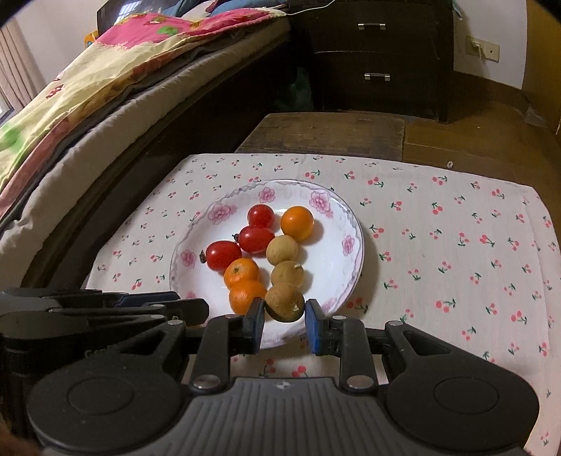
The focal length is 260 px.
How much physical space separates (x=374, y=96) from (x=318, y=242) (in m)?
0.84

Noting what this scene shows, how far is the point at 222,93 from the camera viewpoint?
523 mm

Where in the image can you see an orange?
(245, 296)

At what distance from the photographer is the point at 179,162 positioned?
45.0 cm

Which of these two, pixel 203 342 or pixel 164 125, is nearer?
pixel 203 342

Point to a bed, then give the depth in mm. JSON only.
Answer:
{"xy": [87, 105], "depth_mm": 279}

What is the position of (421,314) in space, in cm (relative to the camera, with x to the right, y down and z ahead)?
(11.7, 5.9, 19.3)

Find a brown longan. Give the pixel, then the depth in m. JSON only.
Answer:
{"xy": [284, 302], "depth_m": 0.139}

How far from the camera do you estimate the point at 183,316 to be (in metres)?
0.16

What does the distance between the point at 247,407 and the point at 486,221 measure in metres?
0.29

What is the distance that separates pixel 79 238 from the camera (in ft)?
0.97

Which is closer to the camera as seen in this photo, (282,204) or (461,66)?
(282,204)

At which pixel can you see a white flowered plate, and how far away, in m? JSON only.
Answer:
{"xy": [345, 225], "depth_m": 0.236}

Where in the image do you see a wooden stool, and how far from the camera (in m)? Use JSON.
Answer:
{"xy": [330, 132], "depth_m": 0.403}

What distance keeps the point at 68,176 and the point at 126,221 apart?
0.12 meters

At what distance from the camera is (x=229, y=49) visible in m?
0.49

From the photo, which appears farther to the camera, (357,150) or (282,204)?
(357,150)

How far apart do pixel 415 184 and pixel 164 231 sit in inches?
12.77

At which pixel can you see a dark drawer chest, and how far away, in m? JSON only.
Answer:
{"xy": [376, 52], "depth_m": 0.670}

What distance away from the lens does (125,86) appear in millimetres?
333

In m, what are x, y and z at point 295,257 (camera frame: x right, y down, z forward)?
(0.011, 0.012, 0.238)

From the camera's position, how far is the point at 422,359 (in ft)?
0.20

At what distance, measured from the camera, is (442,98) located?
27.38 inches
